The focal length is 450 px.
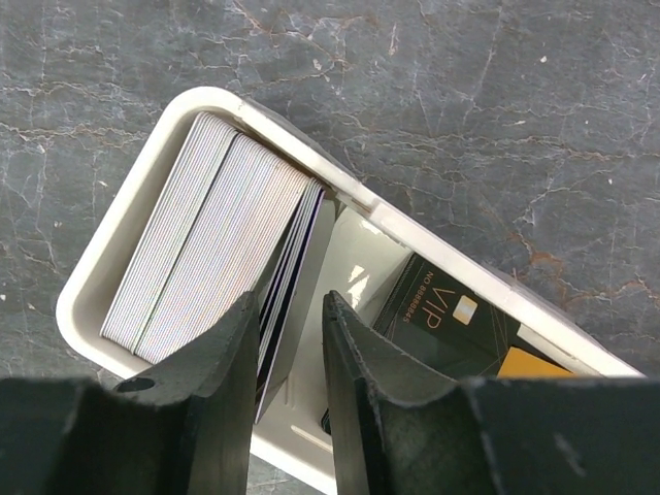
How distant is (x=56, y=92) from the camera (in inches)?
7.17

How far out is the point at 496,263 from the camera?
21.4 centimetres

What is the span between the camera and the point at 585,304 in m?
0.22

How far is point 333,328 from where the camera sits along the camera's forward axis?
0.11m

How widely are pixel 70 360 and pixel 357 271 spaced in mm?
144

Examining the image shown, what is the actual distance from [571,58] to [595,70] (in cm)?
1.2

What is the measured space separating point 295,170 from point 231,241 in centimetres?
3.1

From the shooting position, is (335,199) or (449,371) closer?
(335,199)

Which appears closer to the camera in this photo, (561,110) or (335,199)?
(335,199)

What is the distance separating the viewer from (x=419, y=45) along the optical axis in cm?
19.3

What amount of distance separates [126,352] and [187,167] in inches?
2.67

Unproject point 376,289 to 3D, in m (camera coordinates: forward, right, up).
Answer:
(0.210, 0.021, -0.019)

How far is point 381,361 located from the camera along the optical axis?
0.09m

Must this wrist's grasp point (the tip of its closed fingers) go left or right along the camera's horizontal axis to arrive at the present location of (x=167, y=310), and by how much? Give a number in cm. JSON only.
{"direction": "left", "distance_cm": 4.2}

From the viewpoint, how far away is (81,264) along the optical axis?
0.14 m

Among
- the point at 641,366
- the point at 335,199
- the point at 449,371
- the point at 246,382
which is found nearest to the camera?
the point at 246,382

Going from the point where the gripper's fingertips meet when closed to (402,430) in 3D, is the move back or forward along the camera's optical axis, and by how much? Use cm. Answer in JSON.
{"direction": "back", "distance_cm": 10.1}

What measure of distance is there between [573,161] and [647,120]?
0.04 m

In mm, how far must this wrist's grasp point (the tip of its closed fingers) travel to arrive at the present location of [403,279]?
66

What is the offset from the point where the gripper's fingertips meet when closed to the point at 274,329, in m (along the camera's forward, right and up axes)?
(0.001, -0.005, -0.010)

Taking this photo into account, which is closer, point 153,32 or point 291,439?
point 291,439

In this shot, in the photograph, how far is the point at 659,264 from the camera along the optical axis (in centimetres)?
22.1

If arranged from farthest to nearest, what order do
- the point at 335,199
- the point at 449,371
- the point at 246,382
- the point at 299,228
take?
the point at 449,371 → the point at 335,199 → the point at 299,228 → the point at 246,382

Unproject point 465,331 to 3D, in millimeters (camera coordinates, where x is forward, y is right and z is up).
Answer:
(200, 59, -37)

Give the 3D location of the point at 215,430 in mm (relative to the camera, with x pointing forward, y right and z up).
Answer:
(65, -17, -27)

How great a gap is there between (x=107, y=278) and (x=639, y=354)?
24.5cm

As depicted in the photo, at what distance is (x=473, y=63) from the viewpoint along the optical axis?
0.20 meters
